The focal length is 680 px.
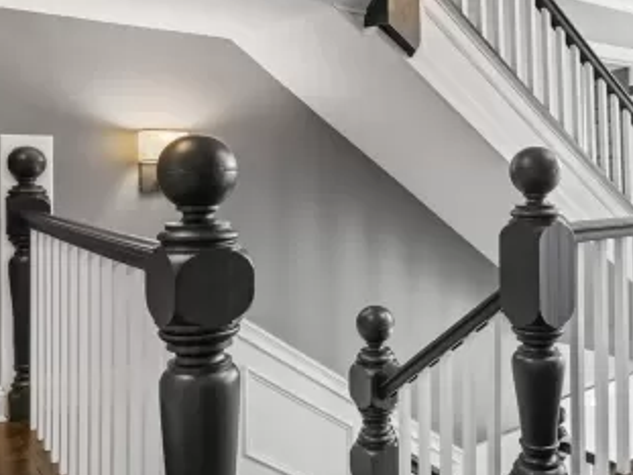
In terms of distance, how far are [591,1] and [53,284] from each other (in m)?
5.13

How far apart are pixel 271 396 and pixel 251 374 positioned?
0.60 feet

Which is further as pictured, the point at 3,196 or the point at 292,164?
the point at 292,164

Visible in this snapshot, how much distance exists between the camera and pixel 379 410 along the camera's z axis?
8.07 ft

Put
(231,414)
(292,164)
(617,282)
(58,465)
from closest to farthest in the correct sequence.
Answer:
(231,414), (617,282), (58,465), (292,164)

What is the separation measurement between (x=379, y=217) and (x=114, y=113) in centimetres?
166

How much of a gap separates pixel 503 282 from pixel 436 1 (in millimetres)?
1509

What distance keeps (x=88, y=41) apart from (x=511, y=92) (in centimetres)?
199

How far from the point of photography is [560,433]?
1.96 m

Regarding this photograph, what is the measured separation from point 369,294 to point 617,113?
5.95ft

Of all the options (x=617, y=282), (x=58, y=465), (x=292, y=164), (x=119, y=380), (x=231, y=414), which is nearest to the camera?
(x=231, y=414)

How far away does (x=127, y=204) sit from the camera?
3483 mm

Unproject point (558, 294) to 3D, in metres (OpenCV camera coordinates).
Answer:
(0.66, 0.15, 1.80)

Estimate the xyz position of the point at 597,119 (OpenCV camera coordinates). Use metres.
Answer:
(1.57, -0.66, 3.59)

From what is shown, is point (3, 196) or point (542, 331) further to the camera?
point (3, 196)

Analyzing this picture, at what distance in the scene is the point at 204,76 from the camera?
3591 millimetres

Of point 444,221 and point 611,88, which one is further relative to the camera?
point 444,221

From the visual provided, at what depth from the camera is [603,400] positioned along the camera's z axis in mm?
2022

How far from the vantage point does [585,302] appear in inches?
80.2

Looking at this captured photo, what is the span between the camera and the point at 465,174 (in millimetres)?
3696

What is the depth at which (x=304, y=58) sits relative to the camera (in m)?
3.38

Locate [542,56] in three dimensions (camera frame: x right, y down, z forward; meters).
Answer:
(1.14, -0.91, 3.24)

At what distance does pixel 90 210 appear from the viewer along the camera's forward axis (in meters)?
3.39
